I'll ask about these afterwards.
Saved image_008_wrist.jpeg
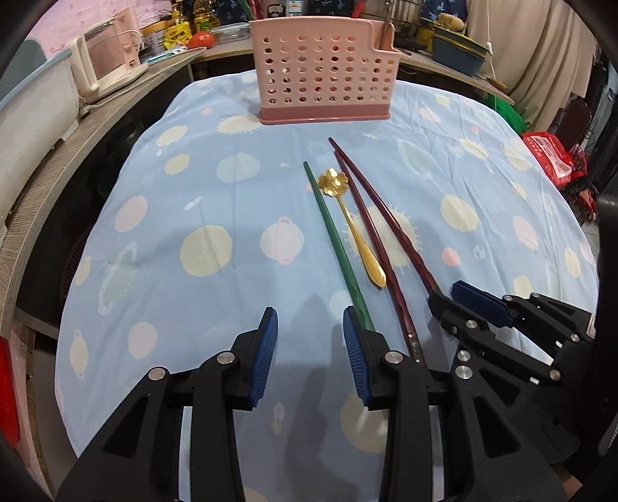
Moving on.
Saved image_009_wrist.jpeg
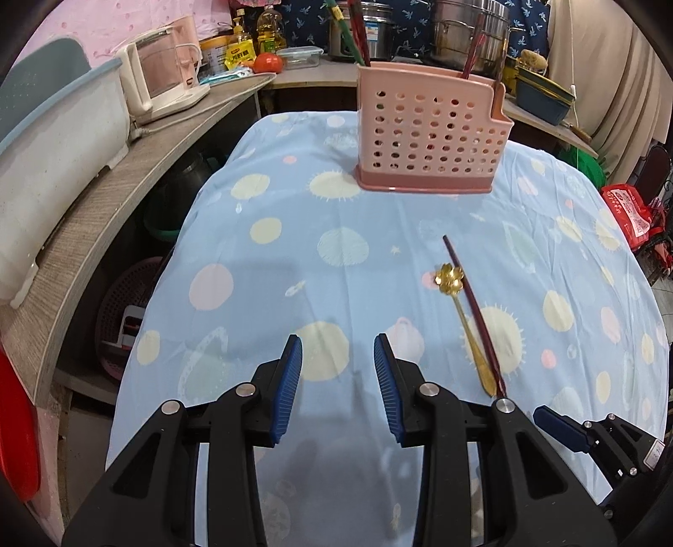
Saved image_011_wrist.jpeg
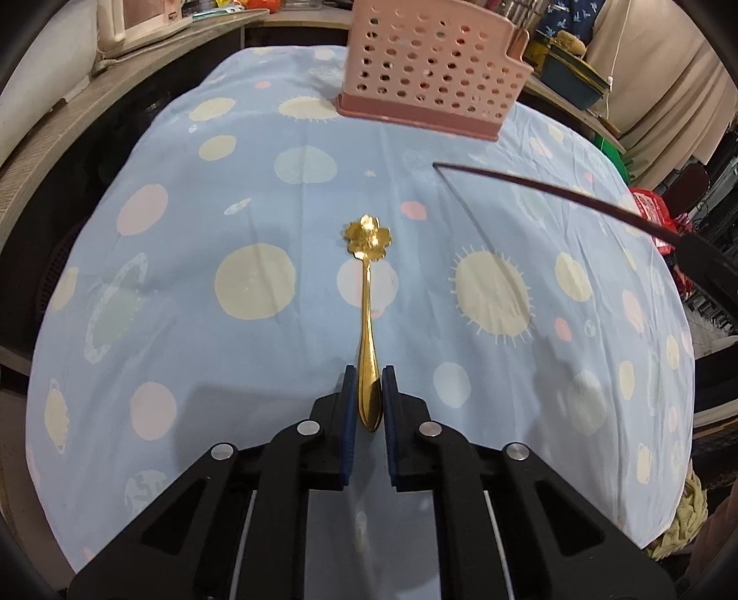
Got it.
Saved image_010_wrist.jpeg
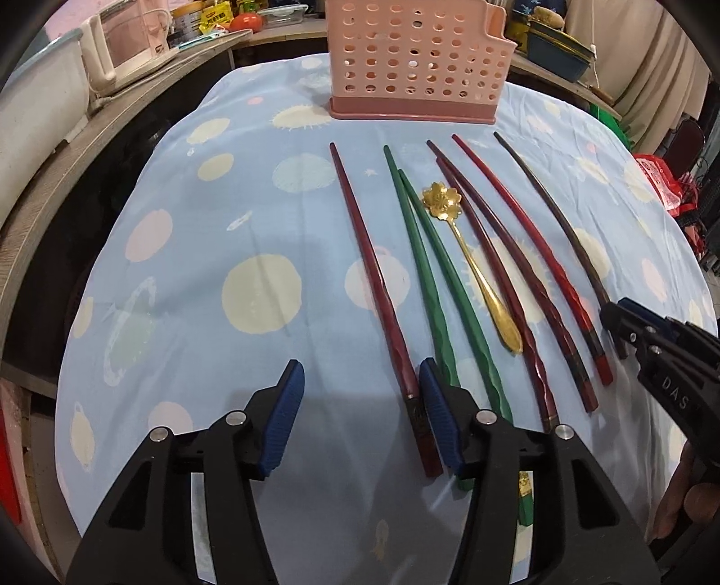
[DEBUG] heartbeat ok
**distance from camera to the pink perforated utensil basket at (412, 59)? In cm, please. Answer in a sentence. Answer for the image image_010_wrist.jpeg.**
In camera coordinates, the pink perforated utensil basket at (412, 59) has a depth of 17.8 centimetres.

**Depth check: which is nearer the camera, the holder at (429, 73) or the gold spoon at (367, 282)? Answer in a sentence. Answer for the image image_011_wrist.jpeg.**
Between the holder at (429, 73) and the gold spoon at (367, 282), the lens is nearest to the gold spoon.

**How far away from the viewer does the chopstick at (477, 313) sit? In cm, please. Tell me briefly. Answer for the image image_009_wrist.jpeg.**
The depth at the chopstick at (477, 313) is 19.7 centimetres.

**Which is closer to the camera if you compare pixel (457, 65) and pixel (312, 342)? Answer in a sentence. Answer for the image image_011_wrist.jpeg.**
Of the two, pixel (457, 65) and pixel (312, 342), the one nearest the camera is pixel (312, 342).

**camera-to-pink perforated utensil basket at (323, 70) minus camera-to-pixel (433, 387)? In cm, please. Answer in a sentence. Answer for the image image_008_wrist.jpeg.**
The difference in camera distance, the pink perforated utensil basket at (323, 70) minus pixel (433, 387), is 15.9 centimetres.

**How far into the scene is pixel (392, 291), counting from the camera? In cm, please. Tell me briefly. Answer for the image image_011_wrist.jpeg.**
From the lens, pixel (392, 291) is about 15.8 centimetres away.

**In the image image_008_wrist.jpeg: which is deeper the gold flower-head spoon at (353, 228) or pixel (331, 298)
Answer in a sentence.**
Comparing the gold flower-head spoon at (353, 228) with pixel (331, 298), the object at greater depth is the gold flower-head spoon at (353, 228).

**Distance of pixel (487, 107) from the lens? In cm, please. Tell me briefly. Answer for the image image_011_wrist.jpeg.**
From the lens, pixel (487, 107) is about 22.9 centimetres away.

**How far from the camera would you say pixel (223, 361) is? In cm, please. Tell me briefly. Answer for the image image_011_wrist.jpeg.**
The distance from the camera to pixel (223, 361) is 12.2 centimetres.

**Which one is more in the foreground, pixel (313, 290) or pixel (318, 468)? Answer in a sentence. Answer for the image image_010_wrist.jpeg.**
Looking at pixel (313, 290) and pixel (318, 468), what sits nearer the lens is pixel (318, 468).

